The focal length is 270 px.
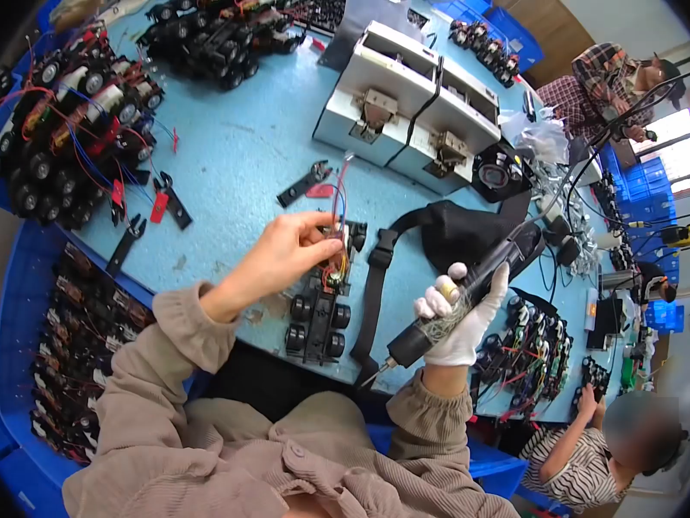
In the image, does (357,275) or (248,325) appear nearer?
(248,325)

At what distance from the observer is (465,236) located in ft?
1.193

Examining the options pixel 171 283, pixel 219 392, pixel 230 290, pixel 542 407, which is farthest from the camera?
pixel 542 407

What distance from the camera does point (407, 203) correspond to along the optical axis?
0.422 meters

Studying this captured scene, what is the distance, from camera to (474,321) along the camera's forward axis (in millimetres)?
249

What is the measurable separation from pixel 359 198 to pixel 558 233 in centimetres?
50.5

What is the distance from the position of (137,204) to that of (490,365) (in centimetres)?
61.9

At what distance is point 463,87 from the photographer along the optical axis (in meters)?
0.336

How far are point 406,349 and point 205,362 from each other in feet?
0.668

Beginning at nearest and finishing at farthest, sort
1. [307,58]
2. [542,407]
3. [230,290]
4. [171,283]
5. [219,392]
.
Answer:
[230,290], [171,283], [219,392], [307,58], [542,407]

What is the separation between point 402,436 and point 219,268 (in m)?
0.346

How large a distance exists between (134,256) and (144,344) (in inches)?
5.31

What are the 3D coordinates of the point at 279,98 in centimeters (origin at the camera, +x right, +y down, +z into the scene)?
(-11.0, -26.6, 37.6)

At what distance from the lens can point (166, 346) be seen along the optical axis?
210 millimetres

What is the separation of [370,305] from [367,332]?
3.8 cm

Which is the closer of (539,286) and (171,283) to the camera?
(171,283)

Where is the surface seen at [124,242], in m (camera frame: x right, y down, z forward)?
(-0.292, -0.024, 0.262)

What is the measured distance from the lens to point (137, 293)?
27.5 centimetres

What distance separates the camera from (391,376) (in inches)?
14.43

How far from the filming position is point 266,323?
32.2cm

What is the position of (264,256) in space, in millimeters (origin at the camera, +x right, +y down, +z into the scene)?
(-74, -3, 236)

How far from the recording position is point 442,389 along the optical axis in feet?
0.886
